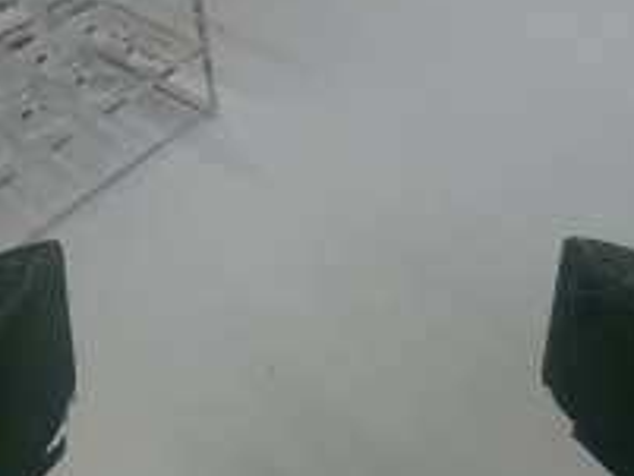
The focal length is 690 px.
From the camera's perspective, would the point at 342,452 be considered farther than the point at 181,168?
No

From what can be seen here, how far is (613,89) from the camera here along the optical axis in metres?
0.277

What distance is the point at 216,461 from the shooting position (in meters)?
0.177

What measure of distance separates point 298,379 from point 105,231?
0.298ft

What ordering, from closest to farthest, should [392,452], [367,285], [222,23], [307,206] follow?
1. [392,452]
2. [367,285]
3. [307,206]
4. [222,23]

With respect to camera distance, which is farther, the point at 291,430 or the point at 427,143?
the point at 427,143

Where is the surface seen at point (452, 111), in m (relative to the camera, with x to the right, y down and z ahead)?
(0.051, -0.048, 0.273)

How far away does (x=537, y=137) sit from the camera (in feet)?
0.854

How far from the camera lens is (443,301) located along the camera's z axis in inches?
8.31

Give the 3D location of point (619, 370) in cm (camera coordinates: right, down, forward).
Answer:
(3.8, 1.7, 9.0)

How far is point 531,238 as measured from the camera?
22.7cm

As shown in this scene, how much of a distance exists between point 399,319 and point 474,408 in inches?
1.37

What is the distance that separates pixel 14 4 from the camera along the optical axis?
0.687ft

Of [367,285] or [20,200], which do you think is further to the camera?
[20,200]

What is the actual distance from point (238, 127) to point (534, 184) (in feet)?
0.366

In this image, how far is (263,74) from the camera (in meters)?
0.295

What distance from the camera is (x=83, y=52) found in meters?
0.245

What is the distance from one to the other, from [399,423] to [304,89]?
6.05 inches

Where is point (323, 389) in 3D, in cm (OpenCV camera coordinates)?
(0.2, 4.3, 19.1)

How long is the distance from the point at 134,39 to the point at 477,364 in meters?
0.170

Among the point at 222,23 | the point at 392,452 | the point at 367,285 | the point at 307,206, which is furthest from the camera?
the point at 222,23

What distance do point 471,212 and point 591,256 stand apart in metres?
0.141

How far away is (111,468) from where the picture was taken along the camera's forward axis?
0.176 meters
